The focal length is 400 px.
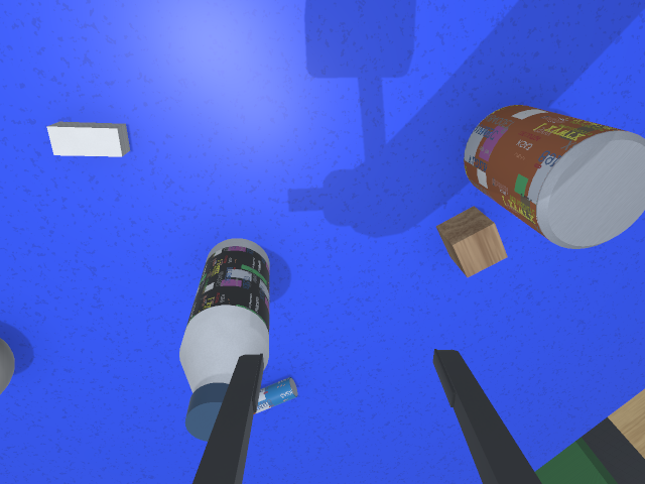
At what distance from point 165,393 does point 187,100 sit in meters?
0.292

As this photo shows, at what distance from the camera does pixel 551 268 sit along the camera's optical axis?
0.392m

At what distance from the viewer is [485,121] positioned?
0.308 m

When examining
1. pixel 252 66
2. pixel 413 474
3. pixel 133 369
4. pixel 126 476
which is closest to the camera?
pixel 252 66

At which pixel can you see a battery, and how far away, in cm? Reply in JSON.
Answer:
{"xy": [276, 394], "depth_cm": 40.1}

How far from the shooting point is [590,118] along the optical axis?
327 millimetres

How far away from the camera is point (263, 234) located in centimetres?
34.0

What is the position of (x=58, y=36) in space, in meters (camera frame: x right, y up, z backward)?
(-0.172, 0.134, -0.260)

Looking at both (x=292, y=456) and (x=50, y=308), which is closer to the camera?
(x=50, y=308)

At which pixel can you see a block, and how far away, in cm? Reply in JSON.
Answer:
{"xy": [89, 139], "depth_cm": 27.3}

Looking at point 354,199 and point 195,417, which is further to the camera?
point 354,199

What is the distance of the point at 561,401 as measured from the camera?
1.594ft

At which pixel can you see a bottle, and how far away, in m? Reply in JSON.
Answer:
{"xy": [224, 327], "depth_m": 0.236}

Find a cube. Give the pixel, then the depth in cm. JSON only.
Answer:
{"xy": [472, 241], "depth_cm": 32.3}

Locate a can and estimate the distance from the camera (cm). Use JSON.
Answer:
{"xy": [559, 173], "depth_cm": 22.4}

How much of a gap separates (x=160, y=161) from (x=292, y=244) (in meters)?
0.124

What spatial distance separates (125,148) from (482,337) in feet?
1.247

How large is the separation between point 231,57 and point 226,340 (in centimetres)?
19.1

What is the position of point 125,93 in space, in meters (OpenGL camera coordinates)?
(-0.139, 0.105, -0.279)

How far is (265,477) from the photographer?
0.487 m

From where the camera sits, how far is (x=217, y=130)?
298mm

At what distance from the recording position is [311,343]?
15.75 inches
